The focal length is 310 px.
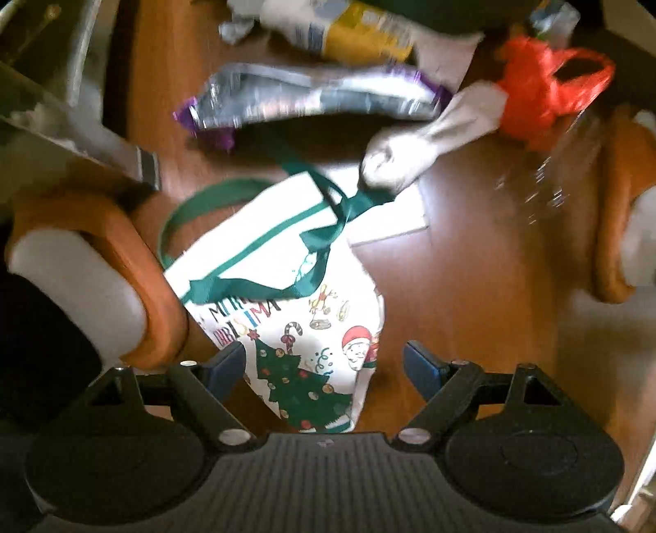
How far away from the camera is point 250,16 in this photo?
0.194 m

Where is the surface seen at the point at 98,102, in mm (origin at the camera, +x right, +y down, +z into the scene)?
(-146, -110, 135)

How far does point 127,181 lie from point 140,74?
5.26 inches

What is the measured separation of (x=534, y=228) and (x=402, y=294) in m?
0.144

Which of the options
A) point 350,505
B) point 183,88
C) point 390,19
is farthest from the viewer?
point 183,88

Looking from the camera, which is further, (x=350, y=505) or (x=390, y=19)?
(x=390, y=19)

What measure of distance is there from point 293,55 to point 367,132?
9.7 cm

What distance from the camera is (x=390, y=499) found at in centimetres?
4.1

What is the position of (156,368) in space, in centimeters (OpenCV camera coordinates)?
(-13.2, 7.5, 20.7)

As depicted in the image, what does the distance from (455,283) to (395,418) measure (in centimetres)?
12.4

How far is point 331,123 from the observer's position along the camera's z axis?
8.68 inches

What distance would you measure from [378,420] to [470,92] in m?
0.276

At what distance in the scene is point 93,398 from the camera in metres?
0.064

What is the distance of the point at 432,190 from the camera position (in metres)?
0.226

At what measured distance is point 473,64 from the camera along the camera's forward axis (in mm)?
219

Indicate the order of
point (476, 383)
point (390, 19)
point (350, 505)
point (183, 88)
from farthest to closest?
point (183, 88), point (390, 19), point (476, 383), point (350, 505)

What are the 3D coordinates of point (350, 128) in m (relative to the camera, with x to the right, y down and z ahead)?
(0.020, -0.112, 0.221)

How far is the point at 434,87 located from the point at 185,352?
269 mm

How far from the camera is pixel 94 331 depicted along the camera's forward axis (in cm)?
15.0

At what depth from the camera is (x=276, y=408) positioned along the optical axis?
0.662 feet

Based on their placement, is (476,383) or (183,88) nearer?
(476,383)

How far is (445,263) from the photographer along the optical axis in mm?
229

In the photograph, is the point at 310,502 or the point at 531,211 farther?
the point at 531,211
